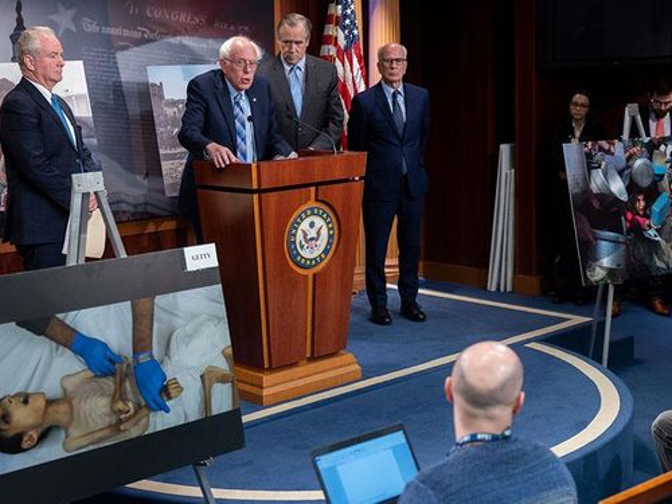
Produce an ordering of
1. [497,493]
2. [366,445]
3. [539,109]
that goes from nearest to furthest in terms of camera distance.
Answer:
[497,493] < [366,445] < [539,109]

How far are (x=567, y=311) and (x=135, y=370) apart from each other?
170 inches

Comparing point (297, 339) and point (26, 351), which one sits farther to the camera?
point (297, 339)

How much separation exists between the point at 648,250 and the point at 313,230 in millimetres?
1745

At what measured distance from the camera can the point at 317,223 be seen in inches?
184

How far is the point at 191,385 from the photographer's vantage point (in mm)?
3172

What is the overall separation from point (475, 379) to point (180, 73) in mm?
4598

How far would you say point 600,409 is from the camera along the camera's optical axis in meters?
4.53

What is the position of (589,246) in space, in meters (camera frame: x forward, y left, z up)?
(5.16, -1.20, 0.03)

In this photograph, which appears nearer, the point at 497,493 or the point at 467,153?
the point at 497,493

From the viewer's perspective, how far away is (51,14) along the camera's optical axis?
5.82 meters

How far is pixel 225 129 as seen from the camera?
4927 mm

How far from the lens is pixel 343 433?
14.1ft

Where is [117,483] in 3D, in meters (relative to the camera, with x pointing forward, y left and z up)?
(2.99, 0.61, -0.64)

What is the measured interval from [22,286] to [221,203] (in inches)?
70.2

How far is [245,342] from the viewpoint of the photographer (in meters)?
4.71

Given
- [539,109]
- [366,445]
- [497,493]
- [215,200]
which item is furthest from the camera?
[539,109]

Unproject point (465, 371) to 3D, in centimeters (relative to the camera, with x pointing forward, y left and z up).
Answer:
(206, -25, -23)

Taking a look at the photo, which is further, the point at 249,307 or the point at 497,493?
the point at 249,307

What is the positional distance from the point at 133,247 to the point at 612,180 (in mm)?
2767

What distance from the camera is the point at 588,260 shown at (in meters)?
5.15

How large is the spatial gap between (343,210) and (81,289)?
1979mm

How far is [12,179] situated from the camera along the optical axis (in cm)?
448
